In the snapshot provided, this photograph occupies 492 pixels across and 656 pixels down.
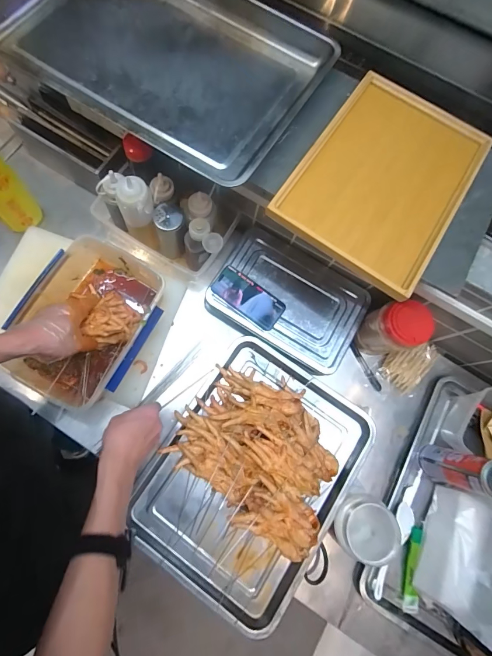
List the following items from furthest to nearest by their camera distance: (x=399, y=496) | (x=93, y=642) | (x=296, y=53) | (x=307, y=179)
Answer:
1. (x=399, y=496)
2. (x=296, y=53)
3. (x=307, y=179)
4. (x=93, y=642)

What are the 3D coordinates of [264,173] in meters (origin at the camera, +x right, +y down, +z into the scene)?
(0.030, -0.273, 0.579)

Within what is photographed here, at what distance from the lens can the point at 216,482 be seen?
0.622 metres

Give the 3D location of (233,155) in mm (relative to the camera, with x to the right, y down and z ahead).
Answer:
(-22, -304, 572)

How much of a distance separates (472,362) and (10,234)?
109.8cm

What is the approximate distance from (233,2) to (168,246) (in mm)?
495

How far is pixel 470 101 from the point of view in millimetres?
1270

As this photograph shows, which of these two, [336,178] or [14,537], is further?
[336,178]

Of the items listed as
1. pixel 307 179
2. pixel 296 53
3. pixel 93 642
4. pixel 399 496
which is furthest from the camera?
pixel 399 496

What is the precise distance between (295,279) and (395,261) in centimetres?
24.5

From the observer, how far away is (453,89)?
123.4cm

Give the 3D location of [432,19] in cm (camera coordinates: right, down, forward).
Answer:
(79.0, -132.2, 142.4)

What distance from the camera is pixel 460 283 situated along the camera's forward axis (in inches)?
22.73

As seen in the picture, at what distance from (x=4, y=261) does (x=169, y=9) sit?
63.6 centimetres

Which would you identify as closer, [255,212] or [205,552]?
[205,552]

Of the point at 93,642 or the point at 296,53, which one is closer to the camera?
the point at 93,642

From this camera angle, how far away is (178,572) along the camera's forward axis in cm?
61.3

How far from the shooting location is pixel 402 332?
2.245ft

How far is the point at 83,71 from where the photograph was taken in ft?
1.885

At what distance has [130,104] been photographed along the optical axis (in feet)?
1.838

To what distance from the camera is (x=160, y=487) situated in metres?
0.652

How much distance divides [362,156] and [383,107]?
0.403ft

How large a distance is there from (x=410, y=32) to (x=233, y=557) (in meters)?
2.063
